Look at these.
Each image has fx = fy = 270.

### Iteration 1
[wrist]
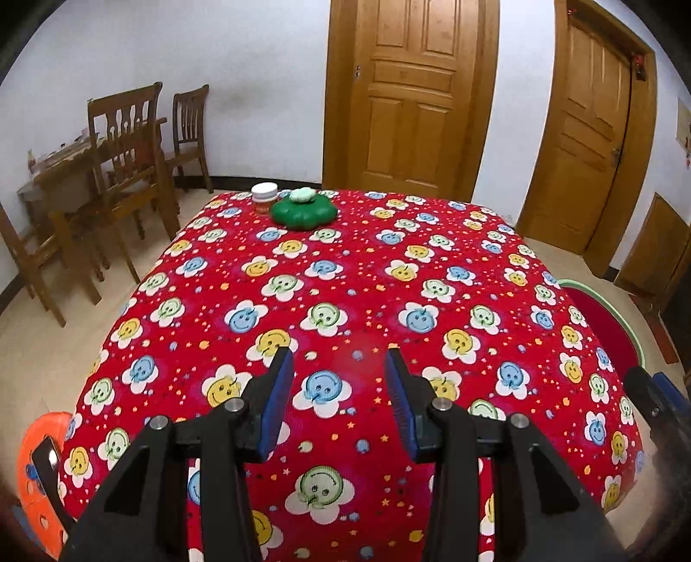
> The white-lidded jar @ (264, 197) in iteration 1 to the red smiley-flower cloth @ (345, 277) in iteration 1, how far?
It comes to 191 mm.

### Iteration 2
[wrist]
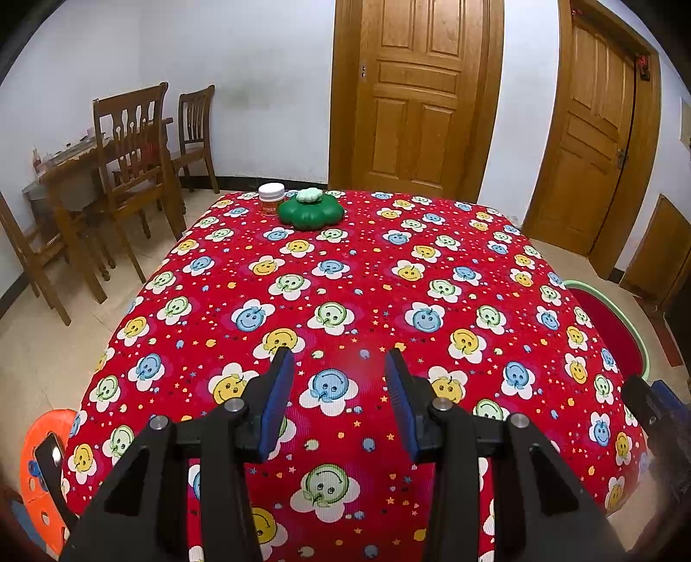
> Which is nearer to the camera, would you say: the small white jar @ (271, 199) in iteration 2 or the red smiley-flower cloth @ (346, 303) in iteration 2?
The red smiley-flower cloth is nearer the lens.
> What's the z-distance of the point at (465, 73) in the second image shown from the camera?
Maybe 1111 mm.
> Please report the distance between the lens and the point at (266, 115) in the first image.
Maybe 1480 mm.
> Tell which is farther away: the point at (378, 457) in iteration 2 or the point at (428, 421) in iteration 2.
That would be the point at (378, 457) in iteration 2.
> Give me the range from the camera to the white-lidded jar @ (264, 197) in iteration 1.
I'd say 368 mm.
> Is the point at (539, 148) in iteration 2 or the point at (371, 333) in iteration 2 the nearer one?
I'd say the point at (371, 333) in iteration 2.
